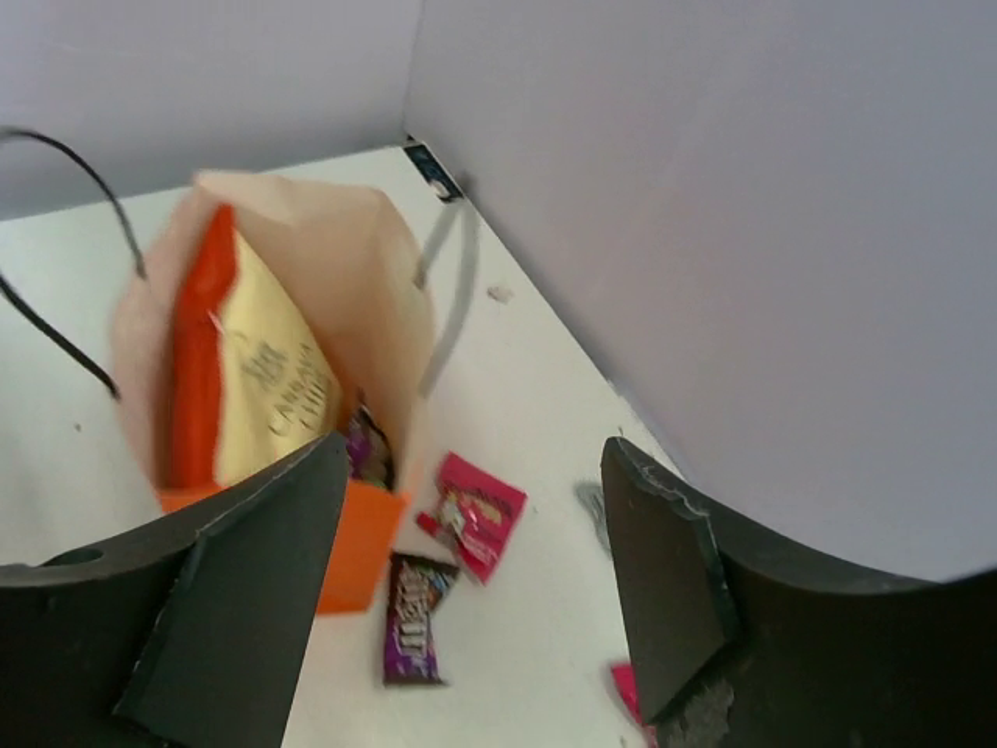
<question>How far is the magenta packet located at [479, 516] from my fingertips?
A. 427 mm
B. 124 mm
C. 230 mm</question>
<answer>A.</answer>
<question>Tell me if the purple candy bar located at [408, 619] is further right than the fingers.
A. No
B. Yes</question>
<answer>A.</answer>
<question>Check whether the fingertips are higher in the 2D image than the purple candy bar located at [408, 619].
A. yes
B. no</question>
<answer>A.</answer>
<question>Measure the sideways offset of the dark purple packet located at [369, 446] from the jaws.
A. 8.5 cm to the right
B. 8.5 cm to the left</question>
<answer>B.</answer>
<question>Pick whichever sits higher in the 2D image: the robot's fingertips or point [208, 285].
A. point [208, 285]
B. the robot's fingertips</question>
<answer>A.</answer>
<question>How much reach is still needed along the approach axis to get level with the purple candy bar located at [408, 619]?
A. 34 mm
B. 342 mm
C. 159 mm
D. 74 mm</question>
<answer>D.</answer>
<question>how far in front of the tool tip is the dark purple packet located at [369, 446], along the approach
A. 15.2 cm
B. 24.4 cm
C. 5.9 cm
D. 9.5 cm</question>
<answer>A.</answer>
